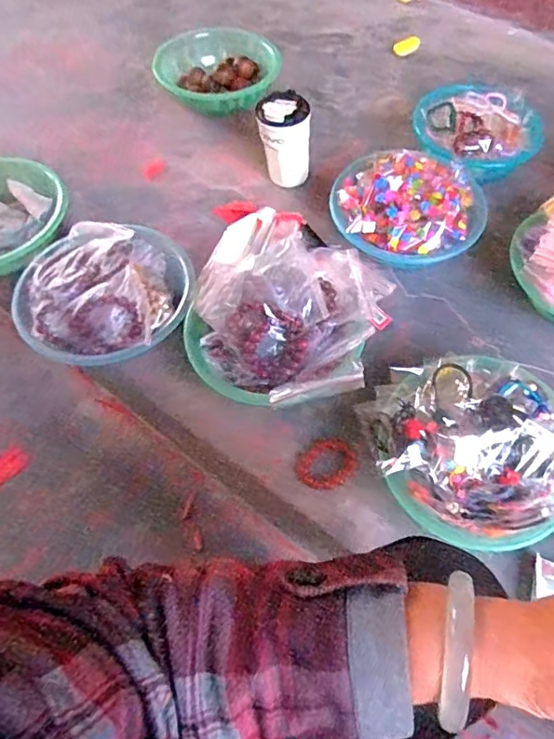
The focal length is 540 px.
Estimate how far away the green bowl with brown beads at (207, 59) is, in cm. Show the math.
Edge pixels: (151, 68), (281, 68)
Real span ≈ 25.5 cm
Apparent span = 281 − 151 = 130 px
Depth = focal length × real span / apparent span = 540 × 25.5 / 130 = 105.9 cm
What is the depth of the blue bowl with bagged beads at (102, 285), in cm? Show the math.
Edge pixels: (13, 292), (192, 291)
Real span ≈ 25.2 cm
Apparent span = √((192 − 13)² + (292 − 291)²) = 179 px
Depth = focal length × real span / apparent span = 540 × 25.2 / 179 = 76.0 cm
